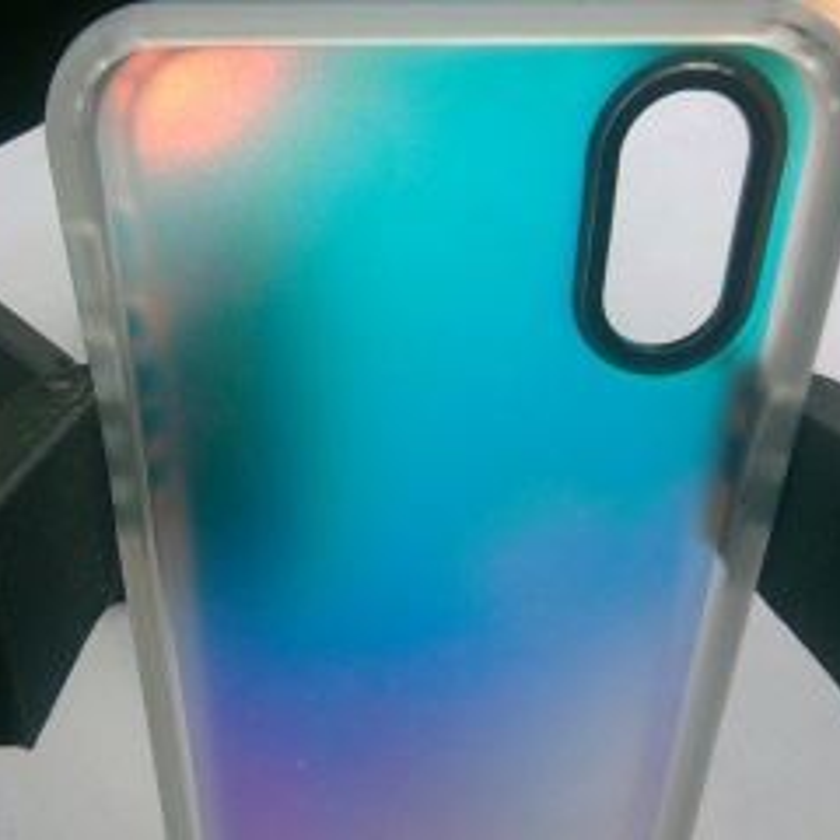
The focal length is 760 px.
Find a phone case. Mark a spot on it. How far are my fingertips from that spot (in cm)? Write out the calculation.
Where the fingertips would meet: at (426, 464), depth ~ 11.2 cm
Phone case: at (449, 435), depth ~ 8.6 cm
Ahead = object depth - fingertip depth = 8.6 - 11.2 = -2.6 cm
Right of the fingertips ~ 0.1 cm
Down from the fingertips ~ -0.5 cm
Straight-line distance = sqrt(ahead**2 + right**2 + down**2) = sqrt((-2.6)**2 + 0.1**2 + (-0.5)**2) = 2.6 cm
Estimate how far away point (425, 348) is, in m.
0.082
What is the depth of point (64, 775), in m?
0.205
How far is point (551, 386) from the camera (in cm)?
8.2
